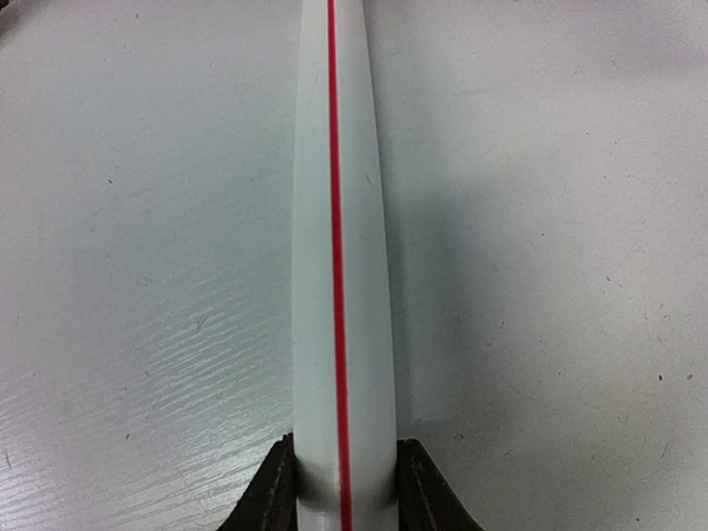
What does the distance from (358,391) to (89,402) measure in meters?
0.088

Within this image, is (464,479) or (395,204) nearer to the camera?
(464,479)

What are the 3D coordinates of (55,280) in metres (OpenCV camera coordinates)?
(-0.107, 0.005, 0.113)

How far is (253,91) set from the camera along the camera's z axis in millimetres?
134

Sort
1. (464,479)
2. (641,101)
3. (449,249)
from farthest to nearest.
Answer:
1. (641,101)
2. (449,249)
3. (464,479)

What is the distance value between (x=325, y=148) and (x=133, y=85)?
0.101 meters

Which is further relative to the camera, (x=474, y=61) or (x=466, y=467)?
(x=474, y=61)

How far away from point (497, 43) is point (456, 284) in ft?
0.381

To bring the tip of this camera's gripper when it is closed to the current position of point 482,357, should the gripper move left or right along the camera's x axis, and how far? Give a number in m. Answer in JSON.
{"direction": "right", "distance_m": 0.037}

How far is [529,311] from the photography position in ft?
0.350

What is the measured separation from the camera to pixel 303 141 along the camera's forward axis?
0.406 feet

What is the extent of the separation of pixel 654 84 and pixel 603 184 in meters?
0.095

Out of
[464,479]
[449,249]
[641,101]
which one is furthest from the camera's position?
[641,101]

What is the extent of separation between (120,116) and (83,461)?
135 mm

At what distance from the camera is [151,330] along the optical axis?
0.107 meters

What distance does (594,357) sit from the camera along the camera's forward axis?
0.333 feet

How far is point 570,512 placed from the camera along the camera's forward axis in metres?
0.087

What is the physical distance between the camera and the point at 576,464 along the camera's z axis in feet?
0.300

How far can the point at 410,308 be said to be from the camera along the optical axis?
0.108 m

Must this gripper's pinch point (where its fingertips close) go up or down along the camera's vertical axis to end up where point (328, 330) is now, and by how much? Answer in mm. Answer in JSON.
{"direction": "up", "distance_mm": 34}

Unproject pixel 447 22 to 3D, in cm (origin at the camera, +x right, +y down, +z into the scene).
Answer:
(4.7, -11.2, 14.7)

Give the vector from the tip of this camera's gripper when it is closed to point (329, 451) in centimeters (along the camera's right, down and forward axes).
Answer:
(-0.7, -0.4, -0.4)

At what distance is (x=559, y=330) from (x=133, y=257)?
0.458 feet

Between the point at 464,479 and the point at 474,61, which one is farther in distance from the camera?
the point at 474,61

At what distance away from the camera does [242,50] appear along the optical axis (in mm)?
142

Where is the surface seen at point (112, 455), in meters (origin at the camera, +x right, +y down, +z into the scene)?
(-0.074, 0.060, 0.095)

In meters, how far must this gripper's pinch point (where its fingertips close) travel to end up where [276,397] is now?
0.027
